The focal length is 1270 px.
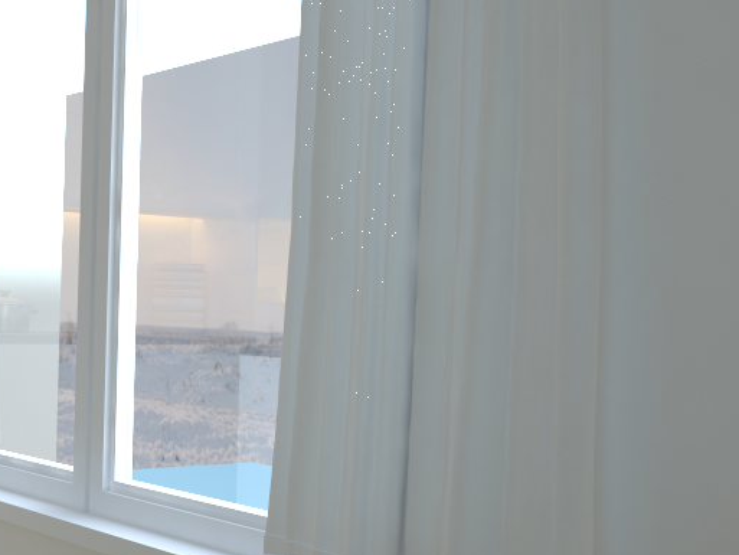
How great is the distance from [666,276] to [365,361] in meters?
0.53

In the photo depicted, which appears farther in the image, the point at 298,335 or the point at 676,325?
the point at 298,335

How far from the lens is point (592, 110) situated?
1908 millimetres

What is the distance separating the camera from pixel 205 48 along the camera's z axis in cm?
294

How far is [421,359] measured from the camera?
2.12 metres

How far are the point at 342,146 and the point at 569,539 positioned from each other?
0.79 meters

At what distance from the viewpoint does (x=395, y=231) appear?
2139 millimetres

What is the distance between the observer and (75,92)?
3397 mm

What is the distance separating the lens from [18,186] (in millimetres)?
3637

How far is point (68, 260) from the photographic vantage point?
134 inches

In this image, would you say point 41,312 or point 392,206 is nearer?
point 392,206

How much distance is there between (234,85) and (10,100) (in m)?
1.14

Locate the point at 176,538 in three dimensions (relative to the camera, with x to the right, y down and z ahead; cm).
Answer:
(-44, 60, 289)

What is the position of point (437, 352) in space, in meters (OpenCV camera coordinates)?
(0.11, 0.12, 2.11)

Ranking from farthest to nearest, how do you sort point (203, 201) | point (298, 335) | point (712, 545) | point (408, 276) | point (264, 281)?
1. point (203, 201)
2. point (264, 281)
3. point (298, 335)
4. point (408, 276)
5. point (712, 545)

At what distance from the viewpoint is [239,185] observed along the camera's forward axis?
9.25 ft

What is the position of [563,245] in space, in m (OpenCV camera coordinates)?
(0.28, -0.05, 1.92)

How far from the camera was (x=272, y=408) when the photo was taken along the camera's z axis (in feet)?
8.87

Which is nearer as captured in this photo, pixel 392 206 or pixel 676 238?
pixel 676 238

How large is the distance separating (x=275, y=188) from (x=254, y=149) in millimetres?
122

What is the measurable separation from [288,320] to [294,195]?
0.77 ft

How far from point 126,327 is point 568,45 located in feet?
5.24

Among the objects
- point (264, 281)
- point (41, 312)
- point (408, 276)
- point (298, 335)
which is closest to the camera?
point (408, 276)
